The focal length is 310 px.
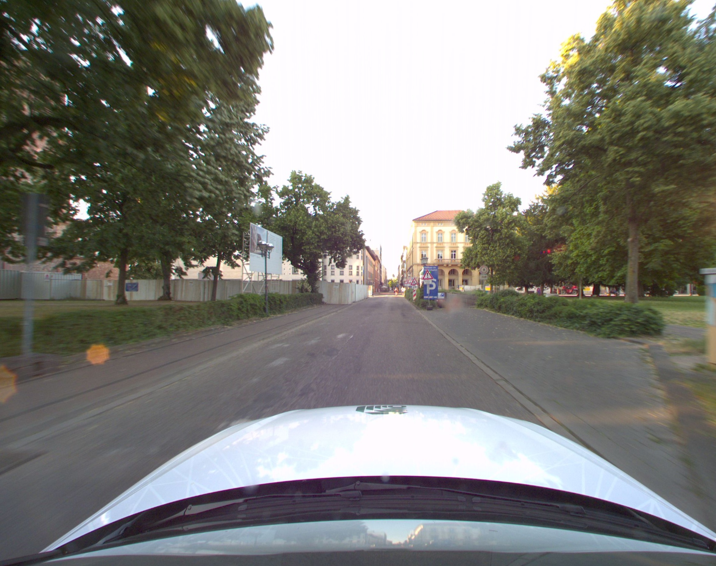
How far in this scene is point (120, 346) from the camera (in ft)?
25.2

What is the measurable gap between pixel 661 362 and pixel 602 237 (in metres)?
14.1

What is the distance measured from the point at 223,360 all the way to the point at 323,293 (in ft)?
71.2

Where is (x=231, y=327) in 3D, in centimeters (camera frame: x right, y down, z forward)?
(-460, 164, 1163)

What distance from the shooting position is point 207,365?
664 cm

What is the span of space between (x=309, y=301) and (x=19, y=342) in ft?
60.0

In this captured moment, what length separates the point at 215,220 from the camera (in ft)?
41.5

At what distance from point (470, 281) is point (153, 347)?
74966 millimetres

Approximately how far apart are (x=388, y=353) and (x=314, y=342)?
255 centimetres

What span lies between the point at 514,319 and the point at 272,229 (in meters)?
17.7

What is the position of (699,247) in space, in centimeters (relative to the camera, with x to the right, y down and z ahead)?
(1964, -203, 1652)

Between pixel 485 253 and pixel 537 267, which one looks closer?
pixel 485 253

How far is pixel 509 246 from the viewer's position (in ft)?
108

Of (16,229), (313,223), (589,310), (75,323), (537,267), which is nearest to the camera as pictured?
(75,323)

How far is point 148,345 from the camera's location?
8.13m

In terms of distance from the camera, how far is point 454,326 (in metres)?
12.6

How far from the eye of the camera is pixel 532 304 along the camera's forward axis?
1363 centimetres

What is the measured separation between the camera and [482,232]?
3383 cm

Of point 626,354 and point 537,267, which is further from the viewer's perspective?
point 537,267

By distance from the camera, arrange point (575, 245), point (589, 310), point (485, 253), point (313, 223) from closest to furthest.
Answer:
point (589, 310) < point (313, 223) < point (575, 245) < point (485, 253)

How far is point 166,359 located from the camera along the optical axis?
6.73 meters

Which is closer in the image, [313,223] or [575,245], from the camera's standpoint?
[313,223]

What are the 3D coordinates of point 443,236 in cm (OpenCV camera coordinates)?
(2055, -1089, 7210)
